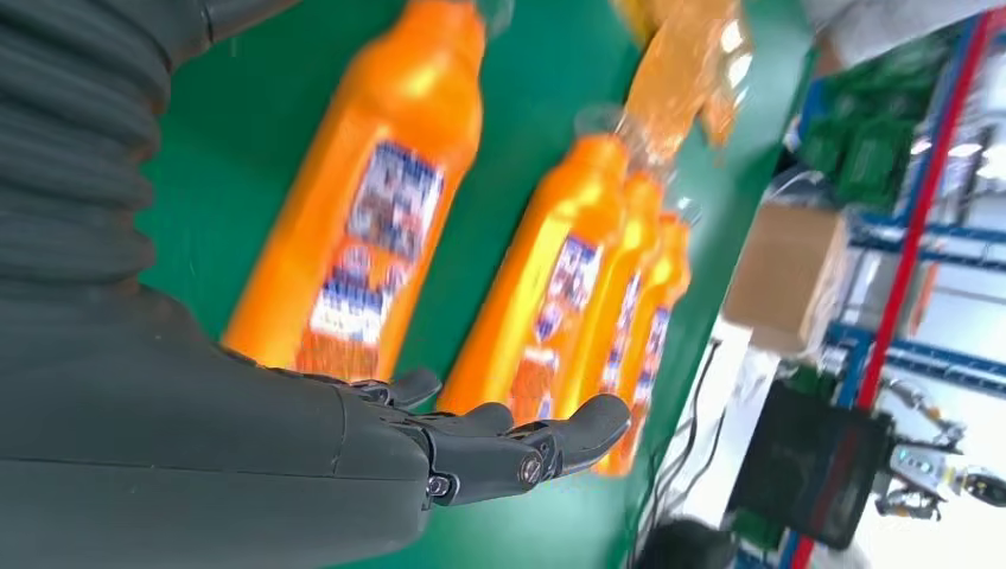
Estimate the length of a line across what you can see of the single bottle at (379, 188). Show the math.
True span ≈ 7.7 cm
Edge pixels: (305, 160), (447, 215)
Span in pixels = √((447 − 305)² + (215 − 160)²) = 152 px
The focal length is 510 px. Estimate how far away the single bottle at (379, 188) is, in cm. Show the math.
Distance from the camera = focal length × true span / span in pixels = 510 × 7.7 / 152 = 25.8 cm
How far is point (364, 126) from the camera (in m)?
0.241
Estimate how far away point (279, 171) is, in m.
0.254
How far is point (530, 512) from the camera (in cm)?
51.0
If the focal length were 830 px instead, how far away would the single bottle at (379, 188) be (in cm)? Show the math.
Distance from the camera = focal length × true span / span in pixels = 830 × 7.7 / 152 = 42.0 cm
